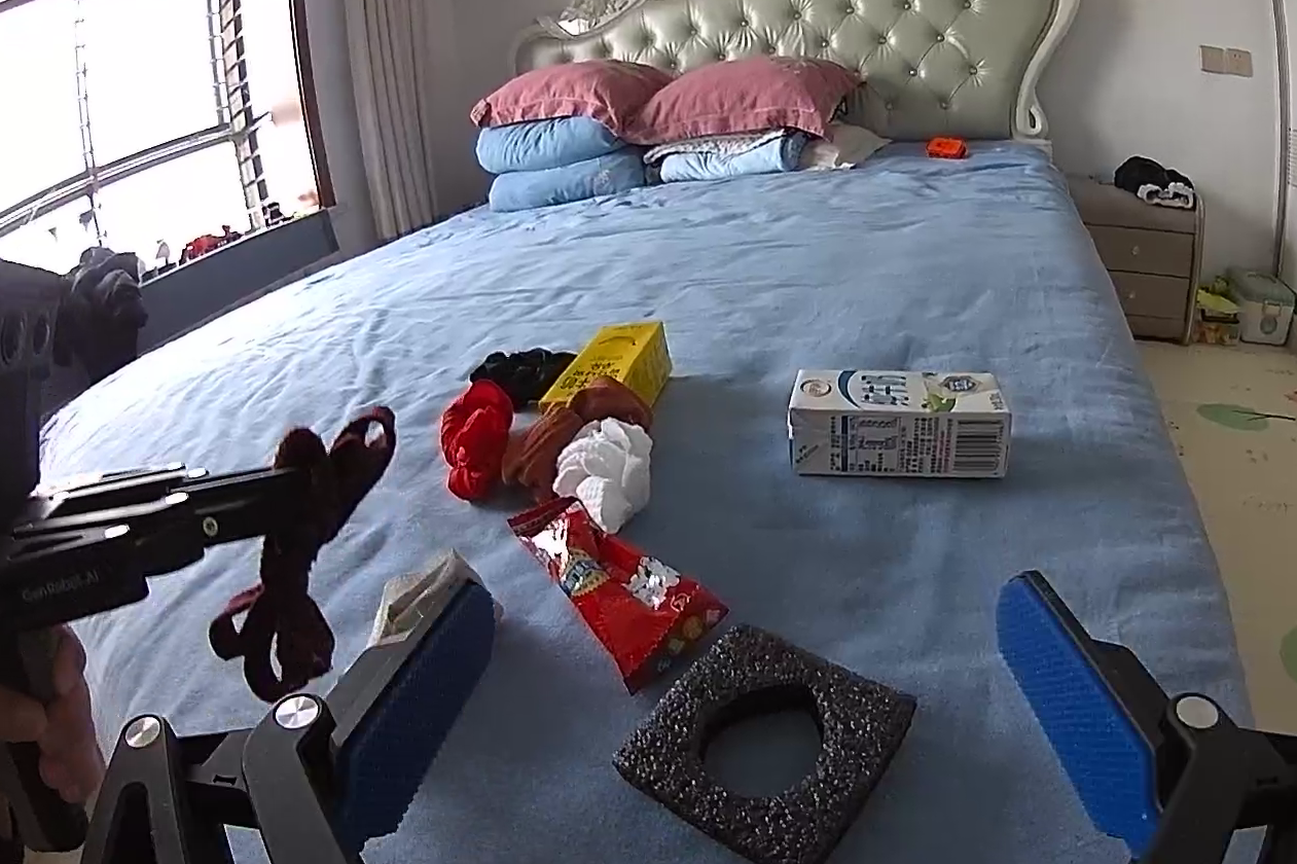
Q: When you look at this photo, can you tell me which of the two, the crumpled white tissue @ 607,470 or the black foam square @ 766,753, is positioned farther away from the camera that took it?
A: the crumpled white tissue
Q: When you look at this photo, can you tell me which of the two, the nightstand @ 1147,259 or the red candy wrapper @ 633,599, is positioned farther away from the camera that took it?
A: the nightstand
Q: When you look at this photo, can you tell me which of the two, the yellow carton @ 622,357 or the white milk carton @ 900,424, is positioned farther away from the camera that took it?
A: the yellow carton
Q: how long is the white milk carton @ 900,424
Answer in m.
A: 0.111 meters
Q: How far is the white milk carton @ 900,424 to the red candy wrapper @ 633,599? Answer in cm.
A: 15.1 centimeters
